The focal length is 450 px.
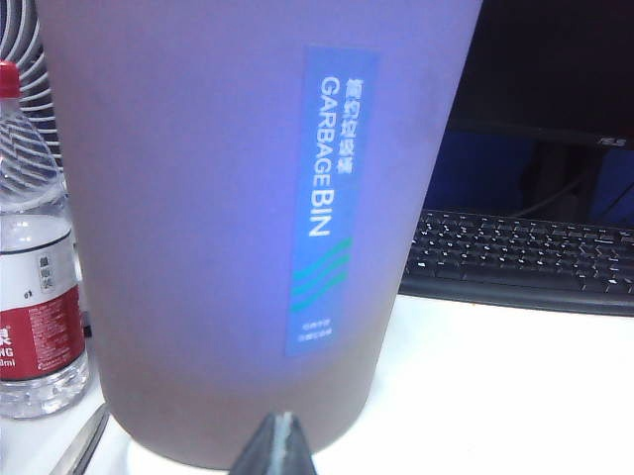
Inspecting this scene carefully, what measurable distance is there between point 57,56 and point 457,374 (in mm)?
294

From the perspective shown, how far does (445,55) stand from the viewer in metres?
0.170

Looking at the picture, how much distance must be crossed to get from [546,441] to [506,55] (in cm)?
35.0

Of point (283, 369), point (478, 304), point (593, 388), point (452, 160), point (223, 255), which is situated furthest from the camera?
point (452, 160)

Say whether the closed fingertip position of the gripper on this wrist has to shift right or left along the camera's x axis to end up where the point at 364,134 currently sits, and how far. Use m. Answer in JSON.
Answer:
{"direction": "right", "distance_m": 0.023}

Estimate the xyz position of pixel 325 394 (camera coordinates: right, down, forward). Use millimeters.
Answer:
(0, 78, 226)

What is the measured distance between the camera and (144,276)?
0.588 ft

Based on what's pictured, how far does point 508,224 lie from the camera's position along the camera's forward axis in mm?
519

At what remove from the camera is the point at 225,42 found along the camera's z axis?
0.136 meters

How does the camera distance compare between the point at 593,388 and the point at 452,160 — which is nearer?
the point at 593,388

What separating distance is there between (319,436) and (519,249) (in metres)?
0.322

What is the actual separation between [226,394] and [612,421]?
25.3cm

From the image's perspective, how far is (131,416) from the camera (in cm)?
22.5

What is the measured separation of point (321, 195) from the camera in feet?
0.544

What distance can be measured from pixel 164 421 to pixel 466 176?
512 mm

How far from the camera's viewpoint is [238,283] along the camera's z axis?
0.176m

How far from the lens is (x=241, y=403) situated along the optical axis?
0.208 metres

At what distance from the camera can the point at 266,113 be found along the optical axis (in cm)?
14.7

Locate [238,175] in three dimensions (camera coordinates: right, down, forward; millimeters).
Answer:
(-30, -22, 155)

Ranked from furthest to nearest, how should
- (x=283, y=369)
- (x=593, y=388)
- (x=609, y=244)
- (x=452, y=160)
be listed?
1. (x=452, y=160)
2. (x=609, y=244)
3. (x=593, y=388)
4. (x=283, y=369)

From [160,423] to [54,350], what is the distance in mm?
93

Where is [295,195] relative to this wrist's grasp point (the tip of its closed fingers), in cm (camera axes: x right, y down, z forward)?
(-0.1, -5.4, 6.7)

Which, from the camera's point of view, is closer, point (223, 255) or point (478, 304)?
point (223, 255)

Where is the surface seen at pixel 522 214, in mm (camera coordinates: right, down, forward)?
(247, -31, 565)

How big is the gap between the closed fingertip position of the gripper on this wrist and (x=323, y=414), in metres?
0.148

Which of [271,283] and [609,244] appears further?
[609,244]

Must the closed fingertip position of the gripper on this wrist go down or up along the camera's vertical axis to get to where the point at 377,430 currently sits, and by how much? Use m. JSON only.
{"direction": "down", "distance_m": 0.075}
